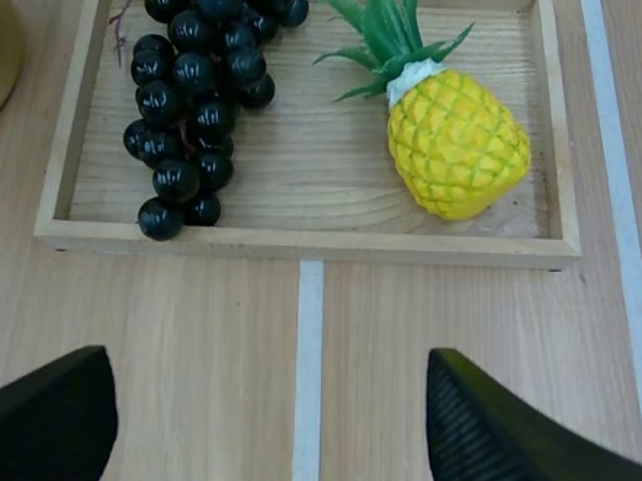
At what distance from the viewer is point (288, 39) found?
318 mm

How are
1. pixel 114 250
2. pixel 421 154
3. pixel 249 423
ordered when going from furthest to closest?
1. pixel 114 250
2. pixel 249 423
3. pixel 421 154

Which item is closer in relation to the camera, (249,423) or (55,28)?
(249,423)

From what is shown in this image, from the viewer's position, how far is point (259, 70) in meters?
0.265

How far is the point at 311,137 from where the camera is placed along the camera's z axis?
301 mm

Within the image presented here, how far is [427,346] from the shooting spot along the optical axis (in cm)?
27.8

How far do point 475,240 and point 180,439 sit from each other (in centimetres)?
16.8

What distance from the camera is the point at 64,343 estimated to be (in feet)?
0.923

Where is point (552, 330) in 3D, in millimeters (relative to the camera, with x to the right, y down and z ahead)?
(116, 45, 279)

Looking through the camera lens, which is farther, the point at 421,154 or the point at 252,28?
the point at 252,28

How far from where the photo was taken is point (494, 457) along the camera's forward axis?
0.079 m

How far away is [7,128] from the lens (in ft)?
1.032

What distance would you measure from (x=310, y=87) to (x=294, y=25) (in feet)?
0.113

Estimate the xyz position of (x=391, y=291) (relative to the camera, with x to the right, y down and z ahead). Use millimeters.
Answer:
(36, 26, 286)

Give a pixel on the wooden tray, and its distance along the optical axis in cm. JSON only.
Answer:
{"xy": [301, 239], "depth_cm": 27.1}

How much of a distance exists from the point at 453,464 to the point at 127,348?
0.219 m

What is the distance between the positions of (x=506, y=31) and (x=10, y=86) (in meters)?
0.283

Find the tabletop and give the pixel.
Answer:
(478, 353)

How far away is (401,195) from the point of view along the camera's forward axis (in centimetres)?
29.2

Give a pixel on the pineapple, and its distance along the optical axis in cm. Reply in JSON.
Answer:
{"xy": [452, 134], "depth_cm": 24.0}
